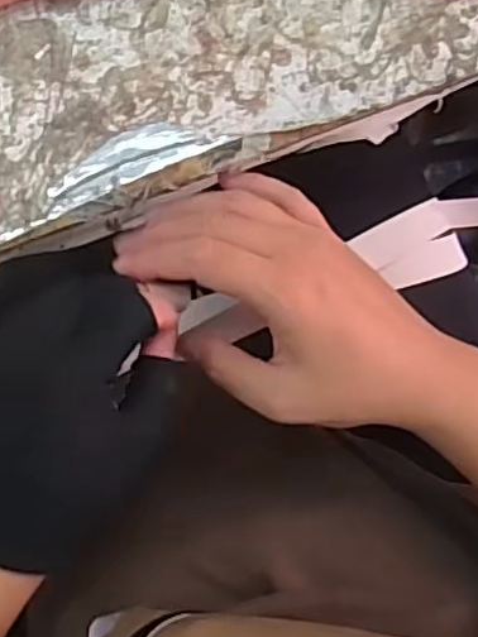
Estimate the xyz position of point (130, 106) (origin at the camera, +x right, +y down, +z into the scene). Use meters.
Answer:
(-0.053, -0.104, 0.356)

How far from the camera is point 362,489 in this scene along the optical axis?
15.56 inches

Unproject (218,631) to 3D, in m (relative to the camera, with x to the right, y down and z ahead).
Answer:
(-0.008, 0.108, 0.277)

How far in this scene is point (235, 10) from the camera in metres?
0.355

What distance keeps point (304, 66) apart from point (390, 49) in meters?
0.042

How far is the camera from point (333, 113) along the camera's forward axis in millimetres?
360

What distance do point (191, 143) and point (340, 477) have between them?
18.4 centimetres

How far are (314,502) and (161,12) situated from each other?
9.95 inches

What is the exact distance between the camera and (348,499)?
0.390 meters

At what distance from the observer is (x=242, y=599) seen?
0.355 metres

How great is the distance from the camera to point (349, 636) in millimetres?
264

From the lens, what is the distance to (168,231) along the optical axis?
0.347 metres

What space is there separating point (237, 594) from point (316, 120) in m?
0.223

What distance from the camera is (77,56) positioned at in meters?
0.353

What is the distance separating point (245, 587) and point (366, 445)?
0.102 meters

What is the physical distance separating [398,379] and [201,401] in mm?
113

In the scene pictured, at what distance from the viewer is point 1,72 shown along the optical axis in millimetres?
353

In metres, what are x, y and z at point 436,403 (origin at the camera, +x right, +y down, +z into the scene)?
(0.084, 0.035, 0.339)
